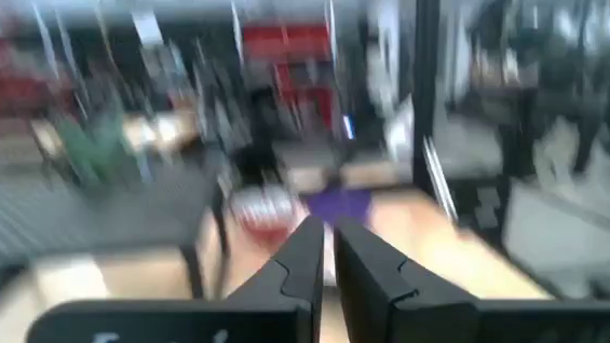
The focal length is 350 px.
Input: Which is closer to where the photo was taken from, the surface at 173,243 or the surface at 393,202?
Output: surface at 173,243
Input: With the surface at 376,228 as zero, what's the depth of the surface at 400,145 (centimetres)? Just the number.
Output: 21.6
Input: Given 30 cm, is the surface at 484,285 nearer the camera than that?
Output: Nope.
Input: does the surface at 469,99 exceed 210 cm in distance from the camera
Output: Nope.
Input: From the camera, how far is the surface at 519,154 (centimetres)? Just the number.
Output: 82.3
